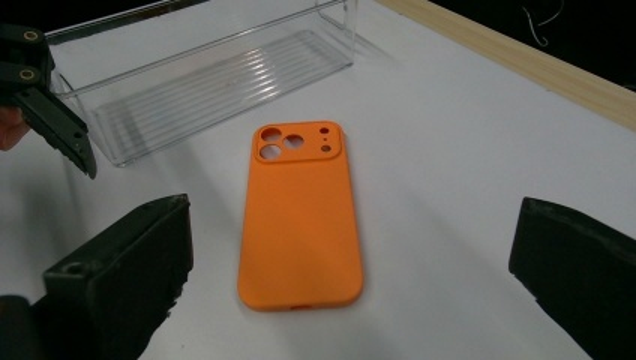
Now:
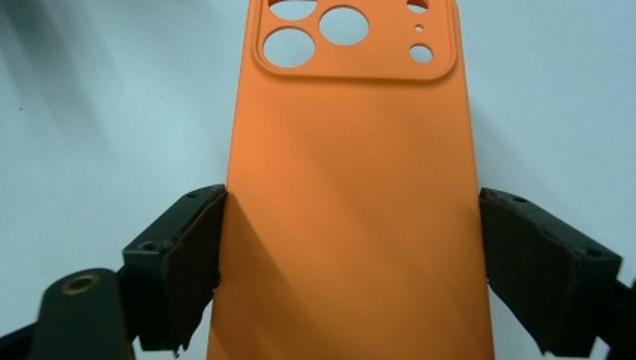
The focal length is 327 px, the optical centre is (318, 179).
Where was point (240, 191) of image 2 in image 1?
moved
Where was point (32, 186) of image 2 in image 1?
out of view
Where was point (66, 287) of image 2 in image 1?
on the gripper
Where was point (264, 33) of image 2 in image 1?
moved
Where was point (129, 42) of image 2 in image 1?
hidden
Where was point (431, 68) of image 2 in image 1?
moved
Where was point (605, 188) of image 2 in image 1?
out of view
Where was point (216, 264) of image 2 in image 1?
on the gripper
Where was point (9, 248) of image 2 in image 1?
out of view
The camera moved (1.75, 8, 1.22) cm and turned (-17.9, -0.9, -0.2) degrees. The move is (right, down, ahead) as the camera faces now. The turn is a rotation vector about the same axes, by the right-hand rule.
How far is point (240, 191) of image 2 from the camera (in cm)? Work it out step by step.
Same point in image 1: it moved, so can't triangulate
Depth by eye ≈ 8.6 cm
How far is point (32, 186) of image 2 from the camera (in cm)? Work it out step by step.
Same point in image 1: out of view, so can't triangulate
Depth by eye ≈ 17.8 cm
